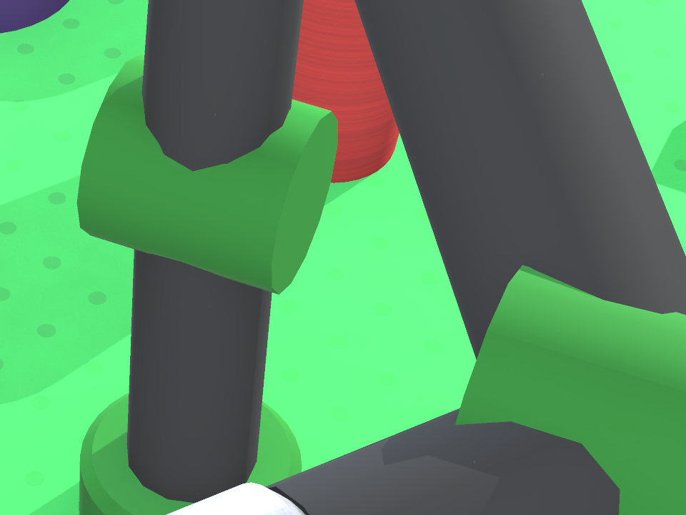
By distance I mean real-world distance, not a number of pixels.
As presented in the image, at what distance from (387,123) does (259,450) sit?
0.187 meters

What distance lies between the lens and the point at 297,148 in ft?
2.423

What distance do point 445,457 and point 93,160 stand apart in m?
0.332

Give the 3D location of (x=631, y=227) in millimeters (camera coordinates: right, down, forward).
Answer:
(54, -6, 470)

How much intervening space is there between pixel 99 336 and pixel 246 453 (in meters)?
0.124

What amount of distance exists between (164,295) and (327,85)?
0.211m

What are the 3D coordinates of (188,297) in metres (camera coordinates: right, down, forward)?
(-0.047, 0.012, 0.775)

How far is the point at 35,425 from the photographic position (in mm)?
906

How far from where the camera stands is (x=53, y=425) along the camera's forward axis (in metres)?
0.907

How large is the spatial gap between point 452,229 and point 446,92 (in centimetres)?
2.8

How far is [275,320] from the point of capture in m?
0.954

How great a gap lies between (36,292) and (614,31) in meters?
0.296

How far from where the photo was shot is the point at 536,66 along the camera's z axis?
49.1 cm

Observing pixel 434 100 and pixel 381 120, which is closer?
pixel 434 100

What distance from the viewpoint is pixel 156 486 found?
2.758ft

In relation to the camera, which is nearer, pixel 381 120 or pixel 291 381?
pixel 291 381

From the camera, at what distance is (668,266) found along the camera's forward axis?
46.9 cm

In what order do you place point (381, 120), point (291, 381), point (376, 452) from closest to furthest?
point (376, 452) → point (291, 381) → point (381, 120)

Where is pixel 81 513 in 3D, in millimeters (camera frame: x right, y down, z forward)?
(-90, 87, 864)

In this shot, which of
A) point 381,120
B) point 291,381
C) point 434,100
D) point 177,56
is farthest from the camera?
point 381,120

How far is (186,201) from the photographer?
742 millimetres

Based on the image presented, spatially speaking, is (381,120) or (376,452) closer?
(376,452)

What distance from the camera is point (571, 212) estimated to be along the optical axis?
47.0 centimetres
